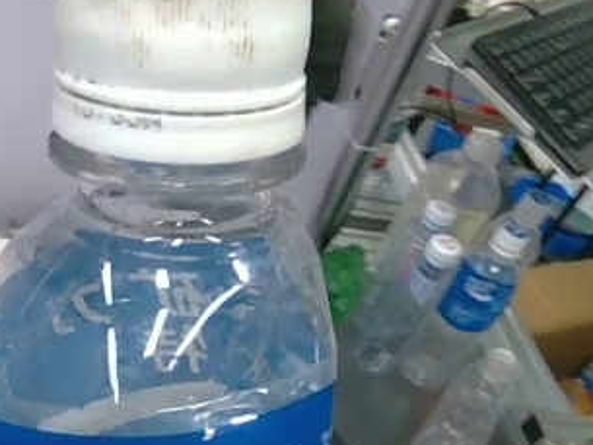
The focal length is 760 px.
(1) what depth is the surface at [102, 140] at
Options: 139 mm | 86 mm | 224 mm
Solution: 86 mm
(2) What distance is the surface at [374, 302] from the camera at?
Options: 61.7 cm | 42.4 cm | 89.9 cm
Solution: 89.9 cm
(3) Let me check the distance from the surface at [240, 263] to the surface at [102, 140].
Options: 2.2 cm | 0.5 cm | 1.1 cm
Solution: 2.2 cm
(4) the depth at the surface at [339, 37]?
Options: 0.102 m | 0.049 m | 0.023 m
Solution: 0.102 m
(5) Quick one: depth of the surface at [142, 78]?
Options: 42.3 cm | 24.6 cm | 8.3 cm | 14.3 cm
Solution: 8.3 cm
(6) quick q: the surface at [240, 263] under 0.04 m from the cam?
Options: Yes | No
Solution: No
